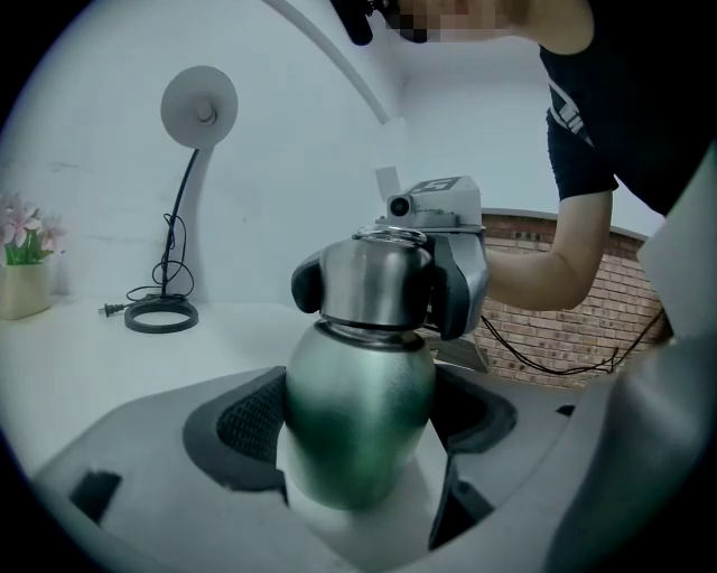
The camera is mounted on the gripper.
(1) From where this photo was taken, how far away is the spot at pixel (243, 182)? Tell me briefly.
Solution: Approximately 0.406 m.
(2) Let me know the depth of the spot at pixel (254, 170). Tell me briefly.
Solution: 0.423 m, roughly.
(3) Please tell me the depth of the bottle seen at (360, 381) as seen from the camera. Tell me briefly.
Solution: Close to 0.065 m.
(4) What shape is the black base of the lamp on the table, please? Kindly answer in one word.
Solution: Ring
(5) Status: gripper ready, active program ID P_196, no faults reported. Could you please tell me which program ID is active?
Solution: Program ID P_196
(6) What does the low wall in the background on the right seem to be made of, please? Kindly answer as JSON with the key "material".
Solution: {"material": "brick"}
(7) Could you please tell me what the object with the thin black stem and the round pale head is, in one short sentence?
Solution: It is a desk lamp.
